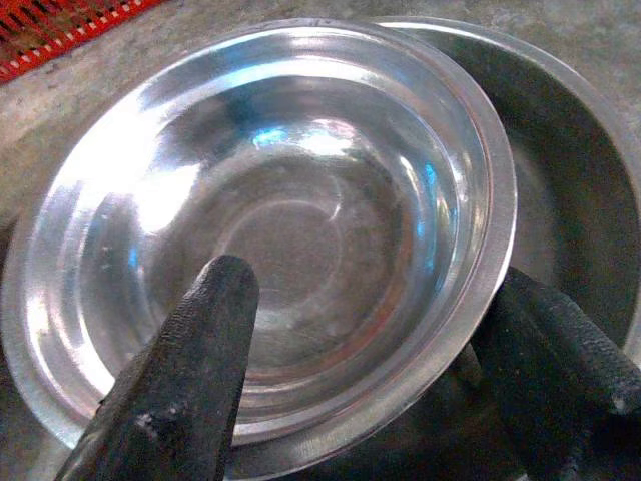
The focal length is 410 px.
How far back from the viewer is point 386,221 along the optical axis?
14.2cm

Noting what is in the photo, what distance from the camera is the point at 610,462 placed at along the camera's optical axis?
0.187 feet

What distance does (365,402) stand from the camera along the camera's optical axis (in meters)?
0.079

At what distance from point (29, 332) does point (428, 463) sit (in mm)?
116

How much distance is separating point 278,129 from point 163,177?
0.049 m

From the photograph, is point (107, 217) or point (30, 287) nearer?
point (30, 287)

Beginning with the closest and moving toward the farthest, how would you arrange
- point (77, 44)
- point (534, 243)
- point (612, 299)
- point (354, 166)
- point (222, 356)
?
point (222, 356)
point (612, 299)
point (534, 243)
point (354, 166)
point (77, 44)

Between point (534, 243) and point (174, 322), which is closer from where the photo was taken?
point (174, 322)

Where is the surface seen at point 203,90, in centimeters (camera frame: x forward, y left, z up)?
(15.4, 4.4, 5.5)

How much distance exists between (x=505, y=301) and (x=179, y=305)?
6.2cm

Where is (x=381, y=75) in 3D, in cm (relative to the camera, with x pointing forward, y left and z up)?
(13.5, -2.0, 5.4)

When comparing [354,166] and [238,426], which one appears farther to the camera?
[354,166]

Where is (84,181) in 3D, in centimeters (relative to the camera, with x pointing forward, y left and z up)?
(14.5, 8.5, 2.0)

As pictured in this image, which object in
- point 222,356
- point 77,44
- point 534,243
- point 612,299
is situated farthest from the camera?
point 77,44

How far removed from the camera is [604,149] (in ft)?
0.394

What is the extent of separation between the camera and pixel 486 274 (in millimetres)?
84

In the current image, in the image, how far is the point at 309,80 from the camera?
0.149m

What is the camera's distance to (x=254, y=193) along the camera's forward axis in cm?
16.5

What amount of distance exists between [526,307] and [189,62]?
0.140 metres

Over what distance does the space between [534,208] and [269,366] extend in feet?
0.333

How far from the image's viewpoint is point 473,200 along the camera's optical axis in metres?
0.102

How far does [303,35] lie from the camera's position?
0.143m
